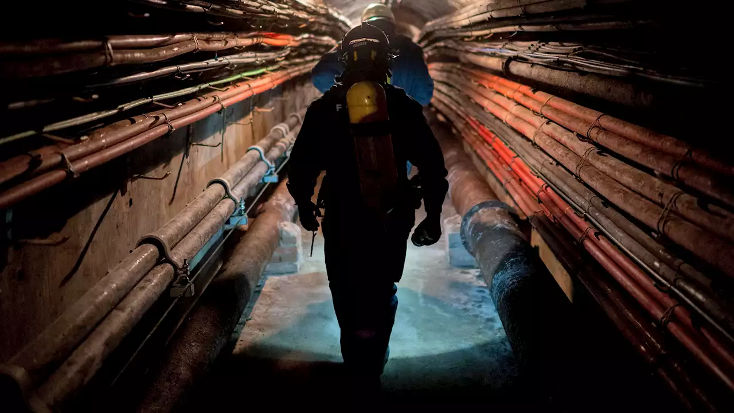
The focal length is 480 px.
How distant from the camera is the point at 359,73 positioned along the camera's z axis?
3.24m

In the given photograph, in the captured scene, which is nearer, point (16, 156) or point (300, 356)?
point (16, 156)

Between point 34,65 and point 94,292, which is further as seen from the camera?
point 94,292

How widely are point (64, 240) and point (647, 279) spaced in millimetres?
3466

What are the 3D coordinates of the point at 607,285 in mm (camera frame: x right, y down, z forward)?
(1753, 574, 3500)

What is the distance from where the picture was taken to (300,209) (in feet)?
11.5

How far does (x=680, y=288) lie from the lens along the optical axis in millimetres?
2549

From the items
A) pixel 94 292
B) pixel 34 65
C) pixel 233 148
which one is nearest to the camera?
pixel 34 65

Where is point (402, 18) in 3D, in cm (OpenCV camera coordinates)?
(136, -728, 1858)

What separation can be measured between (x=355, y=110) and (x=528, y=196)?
3212 millimetres

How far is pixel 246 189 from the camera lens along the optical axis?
564 cm

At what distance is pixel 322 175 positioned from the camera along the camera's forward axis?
9.97m

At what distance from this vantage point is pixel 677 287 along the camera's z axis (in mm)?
2576

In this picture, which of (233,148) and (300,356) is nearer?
(300,356)

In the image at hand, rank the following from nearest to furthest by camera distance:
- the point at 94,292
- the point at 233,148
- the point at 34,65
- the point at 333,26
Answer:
1. the point at 34,65
2. the point at 94,292
3. the point at 233,148
4. the point at 333,26

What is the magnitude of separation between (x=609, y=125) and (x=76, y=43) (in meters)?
3.40

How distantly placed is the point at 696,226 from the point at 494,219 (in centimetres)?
259

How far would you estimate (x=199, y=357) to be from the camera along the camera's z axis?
3131 mm

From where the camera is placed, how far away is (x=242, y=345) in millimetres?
4184

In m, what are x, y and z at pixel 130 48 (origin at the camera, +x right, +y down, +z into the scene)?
(-1.45, -0.97, 2.94)

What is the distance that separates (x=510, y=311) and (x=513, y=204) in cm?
325

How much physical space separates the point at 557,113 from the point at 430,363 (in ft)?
8.40

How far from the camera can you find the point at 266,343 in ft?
13.8
